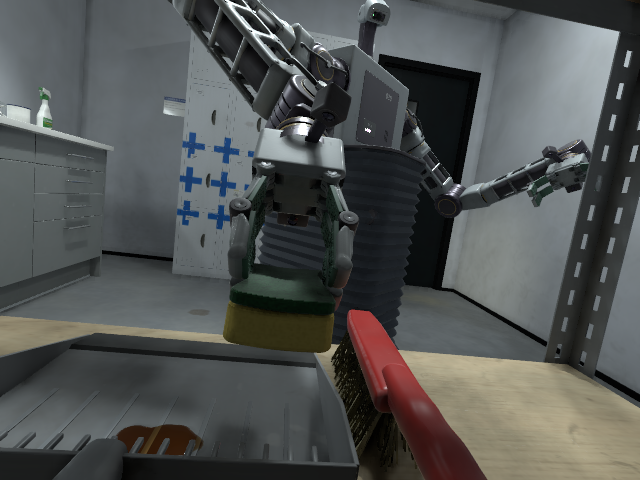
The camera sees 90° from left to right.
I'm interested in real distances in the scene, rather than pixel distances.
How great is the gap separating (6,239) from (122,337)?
1670 millimetres

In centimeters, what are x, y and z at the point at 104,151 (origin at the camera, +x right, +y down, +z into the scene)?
(-144.1, -59.2, 215.3)

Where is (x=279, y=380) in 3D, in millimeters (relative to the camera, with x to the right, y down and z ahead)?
(-38, 132, 303)

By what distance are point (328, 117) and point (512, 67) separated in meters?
3.313

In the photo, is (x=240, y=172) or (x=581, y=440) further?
(x=240, y=172)

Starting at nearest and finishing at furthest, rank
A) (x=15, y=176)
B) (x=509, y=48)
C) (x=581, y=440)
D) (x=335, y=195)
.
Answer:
(x=335, y=195), (x=581, y=440), (x=15, y=176), (x=509, y=48)

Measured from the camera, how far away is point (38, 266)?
5.551ft

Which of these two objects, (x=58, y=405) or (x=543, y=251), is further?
(x=543, y=251)

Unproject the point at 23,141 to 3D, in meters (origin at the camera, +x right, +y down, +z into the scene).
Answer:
(-1.386, -0.460, 1.505)

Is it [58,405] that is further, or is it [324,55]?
[324,55]

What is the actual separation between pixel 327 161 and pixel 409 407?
196mm

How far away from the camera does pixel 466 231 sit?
3.180m

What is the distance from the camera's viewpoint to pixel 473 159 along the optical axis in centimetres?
312.2

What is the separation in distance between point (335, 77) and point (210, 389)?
30.16 inches

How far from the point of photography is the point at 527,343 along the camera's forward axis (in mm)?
2104

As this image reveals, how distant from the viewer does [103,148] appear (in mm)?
2070

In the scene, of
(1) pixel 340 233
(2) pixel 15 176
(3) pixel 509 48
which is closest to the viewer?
(1) pixel 340 233

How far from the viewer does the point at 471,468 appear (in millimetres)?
136

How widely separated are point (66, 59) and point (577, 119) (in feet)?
12.154

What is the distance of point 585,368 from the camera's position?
0.419 m

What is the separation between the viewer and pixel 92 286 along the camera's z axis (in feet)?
6.794

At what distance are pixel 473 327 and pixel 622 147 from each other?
6.983 ft

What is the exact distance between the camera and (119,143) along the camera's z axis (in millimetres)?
2811
